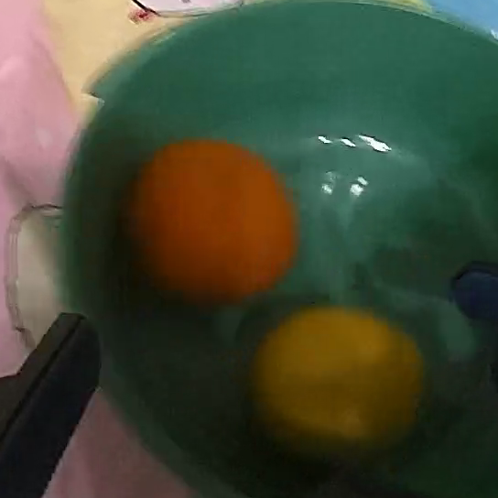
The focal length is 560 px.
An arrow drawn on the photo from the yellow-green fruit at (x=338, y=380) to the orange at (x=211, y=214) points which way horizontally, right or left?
Left
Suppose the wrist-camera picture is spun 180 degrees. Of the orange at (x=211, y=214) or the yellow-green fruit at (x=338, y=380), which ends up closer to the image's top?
The yellow-green fruit
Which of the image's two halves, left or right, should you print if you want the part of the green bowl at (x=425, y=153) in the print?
Right
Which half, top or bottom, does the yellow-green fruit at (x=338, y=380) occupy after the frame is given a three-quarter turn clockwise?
Top
